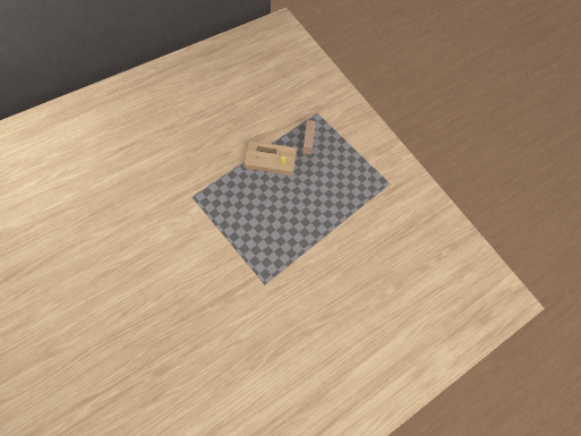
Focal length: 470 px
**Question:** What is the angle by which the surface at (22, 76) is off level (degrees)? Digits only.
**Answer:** 90

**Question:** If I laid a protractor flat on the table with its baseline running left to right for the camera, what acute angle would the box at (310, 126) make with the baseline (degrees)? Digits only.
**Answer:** 83

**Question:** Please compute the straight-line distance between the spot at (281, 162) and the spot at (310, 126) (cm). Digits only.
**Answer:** 11.9

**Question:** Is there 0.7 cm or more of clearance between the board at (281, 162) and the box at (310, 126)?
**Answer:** Yep.

